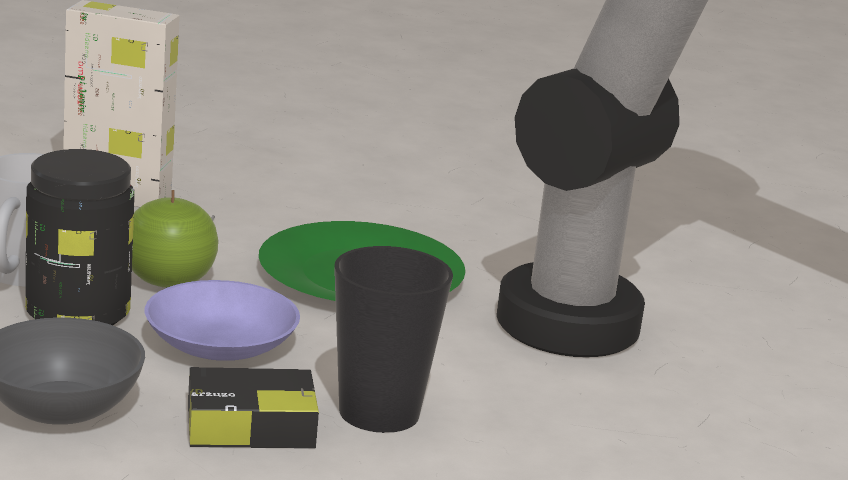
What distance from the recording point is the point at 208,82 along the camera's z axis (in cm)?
187.4

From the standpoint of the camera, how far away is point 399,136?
69.64 inches

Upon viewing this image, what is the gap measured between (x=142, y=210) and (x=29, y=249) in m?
0.112

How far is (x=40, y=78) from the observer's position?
1827 millimetres

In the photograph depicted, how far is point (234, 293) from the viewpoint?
1.321 metres

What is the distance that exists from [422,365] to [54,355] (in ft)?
0.872

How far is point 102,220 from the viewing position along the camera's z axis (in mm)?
1240

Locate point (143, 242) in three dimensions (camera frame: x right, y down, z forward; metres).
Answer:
(-0.223, 0.002, 1.326)

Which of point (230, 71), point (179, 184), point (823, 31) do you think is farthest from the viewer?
point (823, 31)

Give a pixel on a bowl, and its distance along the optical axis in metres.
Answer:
(222, 318), 1.310 metres

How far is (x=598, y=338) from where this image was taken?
1314mm

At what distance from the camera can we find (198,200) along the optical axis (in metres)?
1.546

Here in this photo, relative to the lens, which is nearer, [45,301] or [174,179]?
[45,301]

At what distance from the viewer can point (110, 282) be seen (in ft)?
4.150

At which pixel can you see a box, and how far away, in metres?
(123, 89), 1.476 metres

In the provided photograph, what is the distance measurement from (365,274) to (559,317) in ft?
0.620

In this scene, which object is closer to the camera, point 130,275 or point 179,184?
point 130,275

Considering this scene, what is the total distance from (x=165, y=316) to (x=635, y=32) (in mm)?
416

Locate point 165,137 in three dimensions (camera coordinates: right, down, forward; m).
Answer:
(-0.232, -0.092, 1.498)
